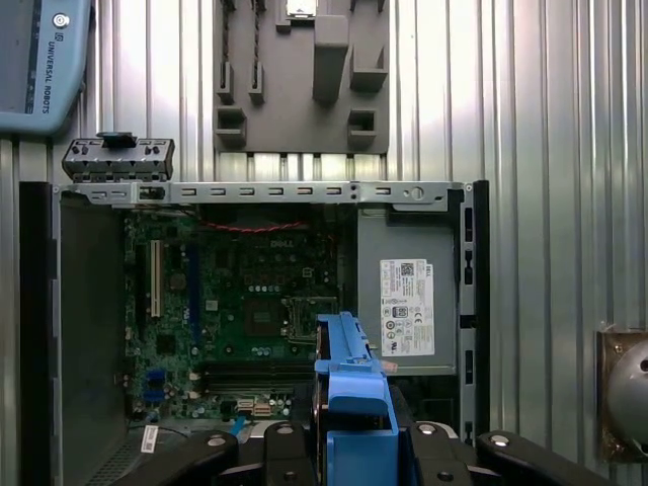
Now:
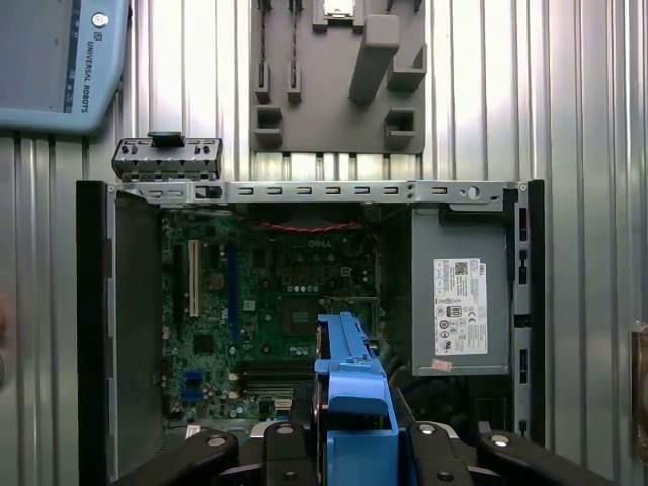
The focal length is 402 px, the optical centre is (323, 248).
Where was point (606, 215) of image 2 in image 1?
[572, 215]
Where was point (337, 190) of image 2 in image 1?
[280, 191]
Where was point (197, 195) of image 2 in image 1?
[141, 196]
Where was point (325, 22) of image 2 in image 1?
[288, 23]
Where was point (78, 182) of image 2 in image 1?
[21, 183]
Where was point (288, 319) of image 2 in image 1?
[249, 319]
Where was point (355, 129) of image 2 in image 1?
[320, 129]
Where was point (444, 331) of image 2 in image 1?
[391, 332]
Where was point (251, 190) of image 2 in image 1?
[194, 191]
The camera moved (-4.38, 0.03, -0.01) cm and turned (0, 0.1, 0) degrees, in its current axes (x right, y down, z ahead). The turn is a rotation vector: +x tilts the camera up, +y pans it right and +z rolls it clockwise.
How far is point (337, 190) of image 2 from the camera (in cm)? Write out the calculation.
Match in image 1: (280, 191)
Lens distortion: small
Corrected for the turn = (280, 191) rotated by (0, -0.1, 0) degrees = (279, 191)
Parallax in x = 279 - 337 = -58 px
Pixels from centre = 279 - 323 = -44 px
Depth = (focal length * move right - pixels from centre * move ahead) / parallax = (402 * (-4.38) - (-44) * (-0.01)) / (-58) = (-1760.76 - 0.44) / (-58) = -1761.2 / (-58) = 30.4 cm
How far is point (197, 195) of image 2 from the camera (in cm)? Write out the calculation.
Match in image 1: (141, 196)
Lens distortion: small
Corrected for the turn = (141, 196) rotated by (0, -0.1, 0) degrees = (140, 196)
Parallax in x = 140 - 197 = -57 px
Pixels from centre = 140 - 323 = -183 px
Depth = (focal length * move right - pixels from centre * move ahead) / parallax = (402 * (-4.38) - (-183) * (-0.01)) / (-57) = (-1760.76 - 1.83) / (-57) = -1762.59 / (-57) = 30.9 cm
